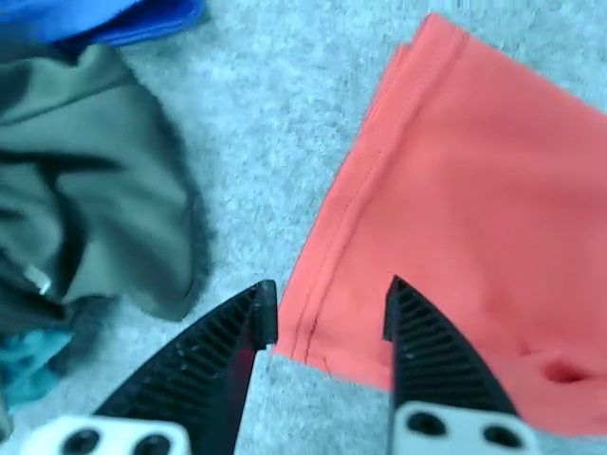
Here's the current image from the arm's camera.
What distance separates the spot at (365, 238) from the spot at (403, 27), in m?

About 0.090 metres.

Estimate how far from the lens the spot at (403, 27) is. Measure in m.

0.181 metres from the camera.

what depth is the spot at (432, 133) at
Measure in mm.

It's roughly 174 millimetres from the lens.

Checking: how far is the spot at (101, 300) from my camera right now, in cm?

Roughly 18.9 centimetres from the viewpoint.

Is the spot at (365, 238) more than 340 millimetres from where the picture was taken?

No.

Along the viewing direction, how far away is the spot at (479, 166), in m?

I'd say 0.174 metres.

